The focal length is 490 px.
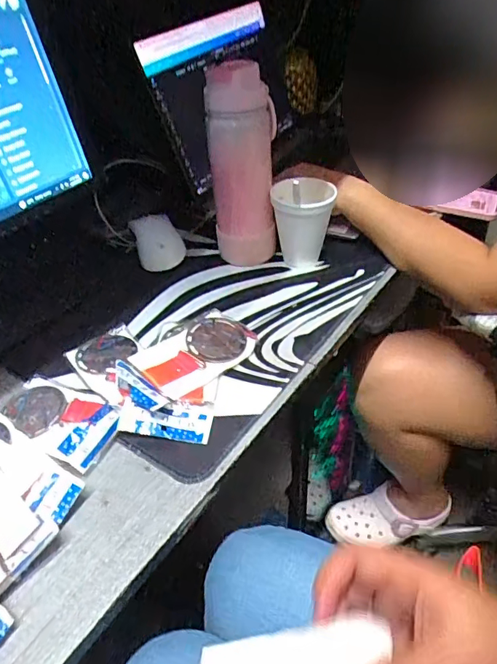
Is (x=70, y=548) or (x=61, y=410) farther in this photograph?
(x=61, y=410)

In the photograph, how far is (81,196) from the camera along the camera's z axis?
696 millimetres

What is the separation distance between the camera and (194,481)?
1.318 ft

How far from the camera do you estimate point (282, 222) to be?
58.8cm

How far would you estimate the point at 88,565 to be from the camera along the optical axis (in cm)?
35.4

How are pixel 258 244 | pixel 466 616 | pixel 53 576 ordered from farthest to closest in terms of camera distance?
pixel 258 244 → pixel 53 576 → pixel 466 616

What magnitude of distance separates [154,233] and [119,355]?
211 millimetres

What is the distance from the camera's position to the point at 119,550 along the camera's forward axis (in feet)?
1.18

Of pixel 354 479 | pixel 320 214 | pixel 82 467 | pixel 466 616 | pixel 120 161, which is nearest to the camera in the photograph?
pixel 466 616

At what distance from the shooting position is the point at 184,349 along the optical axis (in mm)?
500

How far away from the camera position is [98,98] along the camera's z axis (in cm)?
65.7

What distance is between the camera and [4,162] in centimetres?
57.1

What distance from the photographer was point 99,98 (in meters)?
0.66

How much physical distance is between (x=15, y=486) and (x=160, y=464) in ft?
0.37

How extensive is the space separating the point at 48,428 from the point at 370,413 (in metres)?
0.44

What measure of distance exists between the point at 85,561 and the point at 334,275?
0.41 m

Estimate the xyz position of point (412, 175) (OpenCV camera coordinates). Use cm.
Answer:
(33.2, -31.7, 99.8)

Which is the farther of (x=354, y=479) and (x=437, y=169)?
(x=354, y=479)

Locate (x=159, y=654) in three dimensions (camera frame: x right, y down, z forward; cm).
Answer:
(-7.2, 25.9, 39.6)

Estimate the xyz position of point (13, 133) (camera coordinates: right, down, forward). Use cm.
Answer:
(-27.3, -23.1, 57.2)

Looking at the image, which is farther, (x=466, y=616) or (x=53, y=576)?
(x=53, y=576)

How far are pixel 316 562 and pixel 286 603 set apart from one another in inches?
1.59

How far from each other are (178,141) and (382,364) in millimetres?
439
